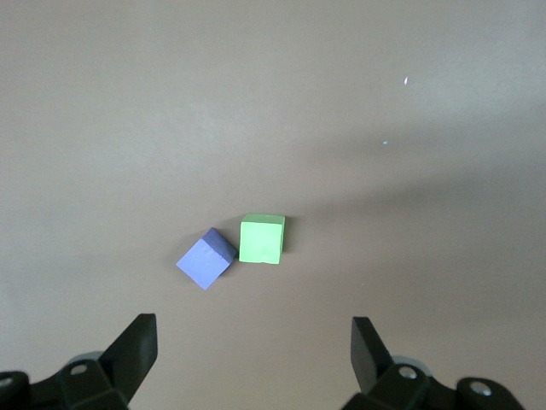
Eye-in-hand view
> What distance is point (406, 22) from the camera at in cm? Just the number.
46
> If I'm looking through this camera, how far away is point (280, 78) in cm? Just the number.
49
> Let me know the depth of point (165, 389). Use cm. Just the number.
61
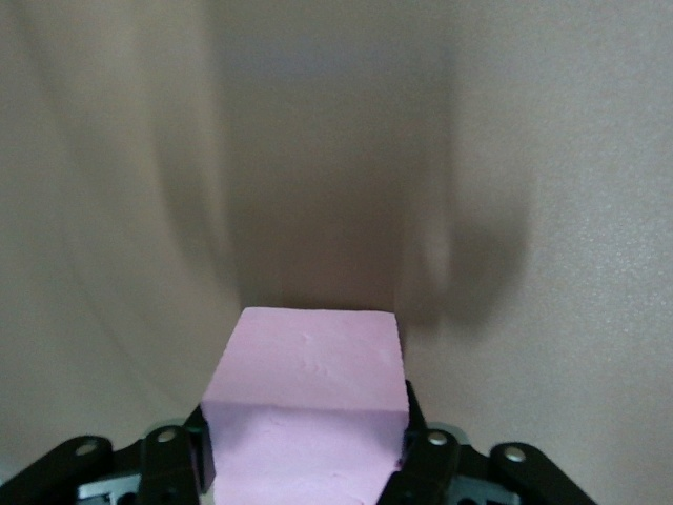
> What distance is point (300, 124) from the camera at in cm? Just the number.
15
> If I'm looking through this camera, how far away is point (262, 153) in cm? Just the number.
16
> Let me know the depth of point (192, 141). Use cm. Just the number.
17
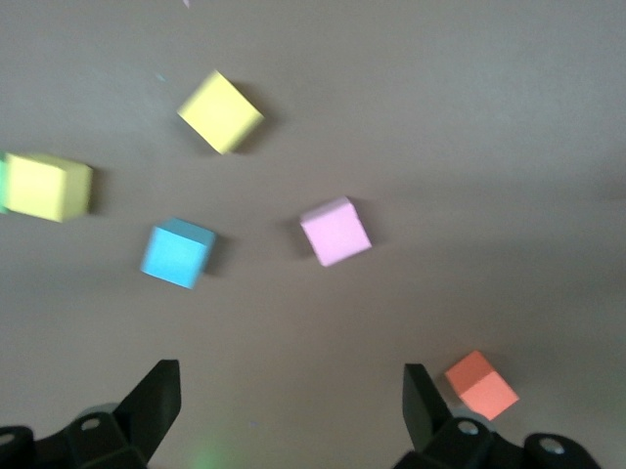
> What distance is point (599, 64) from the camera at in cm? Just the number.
47
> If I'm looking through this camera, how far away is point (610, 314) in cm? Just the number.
56
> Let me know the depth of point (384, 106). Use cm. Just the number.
48
